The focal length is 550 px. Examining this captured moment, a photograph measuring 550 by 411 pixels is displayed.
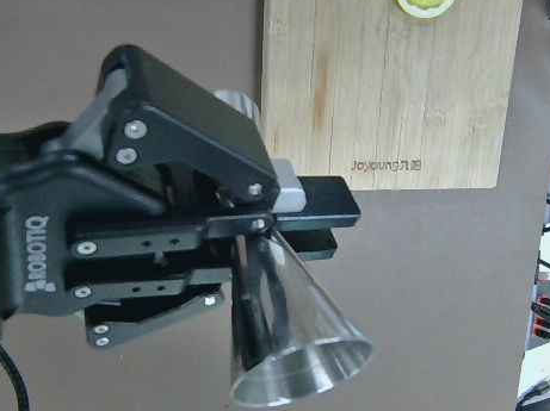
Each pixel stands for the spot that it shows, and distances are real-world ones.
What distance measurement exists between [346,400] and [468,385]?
0.14 meters

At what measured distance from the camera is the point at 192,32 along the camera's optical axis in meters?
0.48

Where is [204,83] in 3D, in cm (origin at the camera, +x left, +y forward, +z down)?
(6.3, 49.0, -10.8)

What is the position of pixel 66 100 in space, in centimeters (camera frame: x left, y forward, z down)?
(17.9, 46.4, -9.0)

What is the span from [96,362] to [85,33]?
307mm

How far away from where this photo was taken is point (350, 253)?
56.2 cm

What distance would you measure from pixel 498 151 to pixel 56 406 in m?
0.50

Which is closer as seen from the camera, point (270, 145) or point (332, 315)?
point (332, 315)

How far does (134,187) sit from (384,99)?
1.297 ft

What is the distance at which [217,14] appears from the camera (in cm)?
47.8

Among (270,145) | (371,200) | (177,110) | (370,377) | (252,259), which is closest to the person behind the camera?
(177,110)

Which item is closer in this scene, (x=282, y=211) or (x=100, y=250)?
(x=100, y=250)

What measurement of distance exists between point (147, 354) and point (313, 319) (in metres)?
0.42

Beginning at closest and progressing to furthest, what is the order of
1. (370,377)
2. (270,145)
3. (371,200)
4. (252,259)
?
1. (252,259)
2. (270,145)
3. (371,200)
4. (370,377)

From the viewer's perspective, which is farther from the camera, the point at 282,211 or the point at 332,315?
the point at 282,211

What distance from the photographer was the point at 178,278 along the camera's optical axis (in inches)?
7.19

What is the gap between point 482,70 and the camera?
1.737 ft

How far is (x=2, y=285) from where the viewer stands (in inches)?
6.07

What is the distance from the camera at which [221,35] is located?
1.584 ft

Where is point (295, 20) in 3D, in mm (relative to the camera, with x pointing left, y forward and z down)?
(-17, 478, -158)

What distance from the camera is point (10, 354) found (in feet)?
1.65

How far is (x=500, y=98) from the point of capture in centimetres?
54.1

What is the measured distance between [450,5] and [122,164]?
0.45 m
